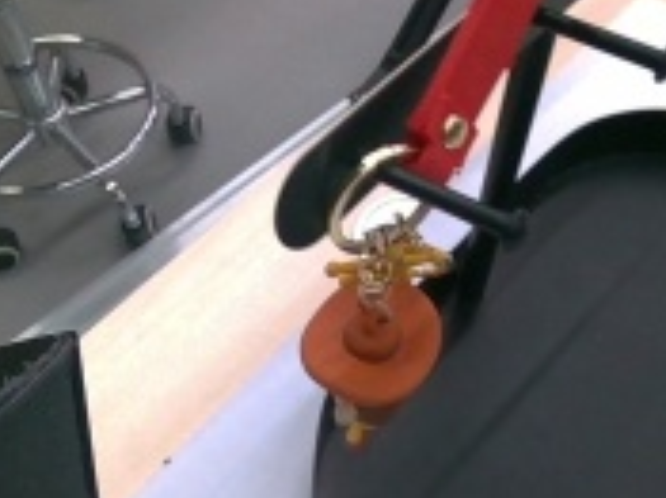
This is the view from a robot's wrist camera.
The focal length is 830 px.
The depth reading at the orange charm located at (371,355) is 222mm.
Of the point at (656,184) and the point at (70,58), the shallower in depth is the point at (656,184).
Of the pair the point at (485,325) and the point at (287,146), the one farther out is the point at (287,146).
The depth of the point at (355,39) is 1469mm.
